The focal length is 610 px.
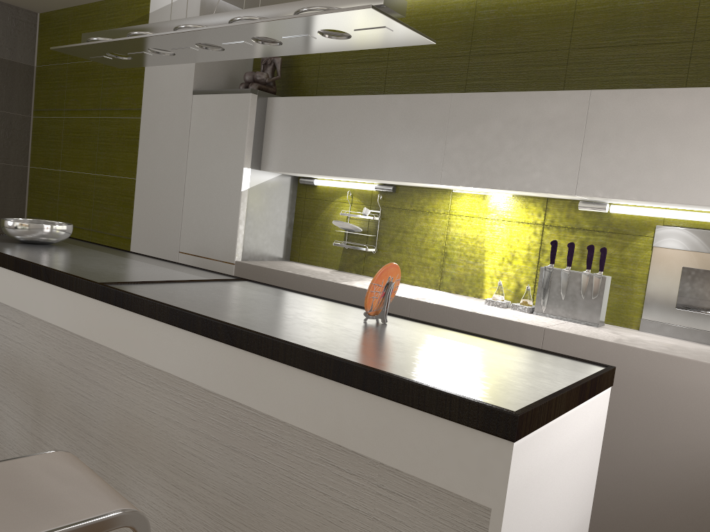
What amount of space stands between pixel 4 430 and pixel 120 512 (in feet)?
6.30

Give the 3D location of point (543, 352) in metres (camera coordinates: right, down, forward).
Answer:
(0.54, 0.25, 1.76)

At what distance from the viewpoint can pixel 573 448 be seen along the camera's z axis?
1469mm

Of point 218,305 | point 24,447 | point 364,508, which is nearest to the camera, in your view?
point 364,508

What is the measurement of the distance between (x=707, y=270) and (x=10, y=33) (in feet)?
16.9

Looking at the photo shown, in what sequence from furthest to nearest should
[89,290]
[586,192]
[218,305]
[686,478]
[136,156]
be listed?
[136,156] > [586,192] > [686,478] > [89,290] > [218,305]

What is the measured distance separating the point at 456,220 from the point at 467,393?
6.81 feet

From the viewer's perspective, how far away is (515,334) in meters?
2.57

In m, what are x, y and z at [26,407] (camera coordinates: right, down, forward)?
(-1.48, 0.64, 2.78)

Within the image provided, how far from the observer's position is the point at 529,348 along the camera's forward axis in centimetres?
179

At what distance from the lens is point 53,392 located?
2625mm

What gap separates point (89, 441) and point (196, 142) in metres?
2.01

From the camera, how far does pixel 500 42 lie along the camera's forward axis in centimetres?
309

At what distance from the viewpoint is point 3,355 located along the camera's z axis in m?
2.91

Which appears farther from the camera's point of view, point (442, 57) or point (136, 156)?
point (136, 156)

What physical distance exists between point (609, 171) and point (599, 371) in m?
1.16

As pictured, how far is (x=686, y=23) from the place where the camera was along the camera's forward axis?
2.59m

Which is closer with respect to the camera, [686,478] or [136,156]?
[686,478]

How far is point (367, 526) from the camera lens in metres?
1.61

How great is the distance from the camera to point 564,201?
9.52 ft

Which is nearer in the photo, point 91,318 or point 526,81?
point 91,318

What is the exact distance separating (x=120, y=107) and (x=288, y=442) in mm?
3358

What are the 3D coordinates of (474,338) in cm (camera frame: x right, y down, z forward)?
(36, 22, 185)
